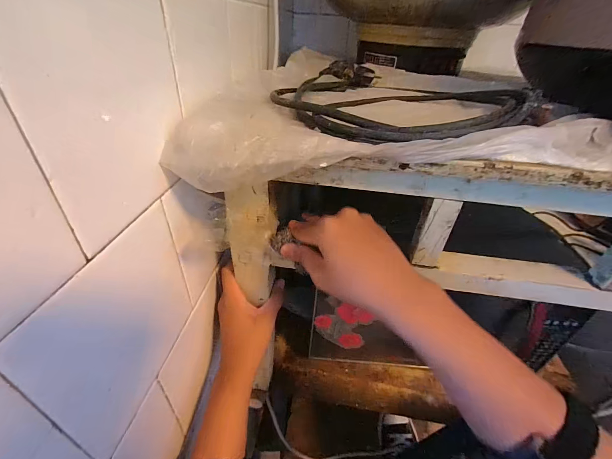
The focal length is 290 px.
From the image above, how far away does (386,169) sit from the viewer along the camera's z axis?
24.3 cm

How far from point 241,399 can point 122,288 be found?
21.8cm

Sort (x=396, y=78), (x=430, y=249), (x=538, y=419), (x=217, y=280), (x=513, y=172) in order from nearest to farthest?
1. (x=538, y=419)
2. (x=513, y=172)
3. (x=430, y=249)
4. (x=217, y=280)
5. (x=396, y=78)

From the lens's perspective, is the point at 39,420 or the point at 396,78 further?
the point at 396,78

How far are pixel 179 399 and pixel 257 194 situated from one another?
0.25m

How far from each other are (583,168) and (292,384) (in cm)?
88.1

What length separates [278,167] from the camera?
230 millimetres

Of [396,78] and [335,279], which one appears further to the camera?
[396,78]

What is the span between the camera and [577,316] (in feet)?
1.51

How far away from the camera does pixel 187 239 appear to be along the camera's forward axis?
1.013ft

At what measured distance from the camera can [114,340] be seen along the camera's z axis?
8.40 inches

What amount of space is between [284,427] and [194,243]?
773mm

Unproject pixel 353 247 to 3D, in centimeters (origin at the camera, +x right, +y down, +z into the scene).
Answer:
(4.1, 1.5, 24.9)

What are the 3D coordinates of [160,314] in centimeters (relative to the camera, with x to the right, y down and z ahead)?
(-13.7, 8.0, 27.1)

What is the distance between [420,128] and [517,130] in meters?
0.07

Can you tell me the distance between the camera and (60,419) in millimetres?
175

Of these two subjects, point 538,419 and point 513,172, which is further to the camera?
point 513,172

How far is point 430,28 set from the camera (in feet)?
1.62

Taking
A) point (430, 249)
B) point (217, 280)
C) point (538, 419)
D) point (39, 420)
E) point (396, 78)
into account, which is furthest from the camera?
point (396, 78)

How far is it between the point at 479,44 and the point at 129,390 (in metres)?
1.10

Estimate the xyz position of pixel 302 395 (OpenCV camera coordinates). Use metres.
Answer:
(-0.010, 0.500, 0.869)

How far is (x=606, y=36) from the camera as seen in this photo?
0.988ft

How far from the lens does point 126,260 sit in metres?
0.22
